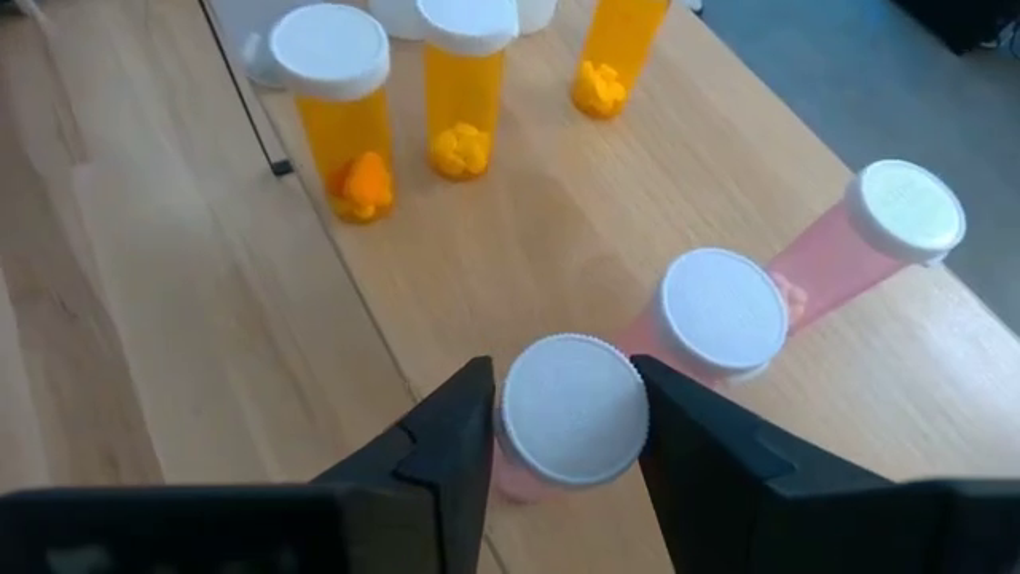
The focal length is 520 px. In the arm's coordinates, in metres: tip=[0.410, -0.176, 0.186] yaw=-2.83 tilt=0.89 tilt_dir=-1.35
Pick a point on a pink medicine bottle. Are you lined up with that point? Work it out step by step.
Pink medicine bottle: pixel (568, 418)
Spot straight below the gripper: (570, 374)
Error right in the image ~ -0.003 m
Error up in the image ~ -0.014 m
Image right, in the arm's axes = (cos(yaw), sin(yaw)) = (cos(-2.83), sin(-2.83)) = (-0.952, -0.307)
Image up, in the arm's axes = (-sin(yaw), cos(yaw)) = (0.307, -0.952)
Move = error right * image right + error up * image up = -0.003 * (-0.952, -0.307) + (-0.014) * (0.307, -0.952) = (-0.001, 0.014) m
Target = tip + move = (0.410, -0.176) + (-0.001, 0.014) = (0.409, -0.162) m
Distance to move = sqrt((-0.001)**2 + 0.014**2) = 0.014 m
Lined up (within 0.02 m)? 0.014 < 0.02, so yes
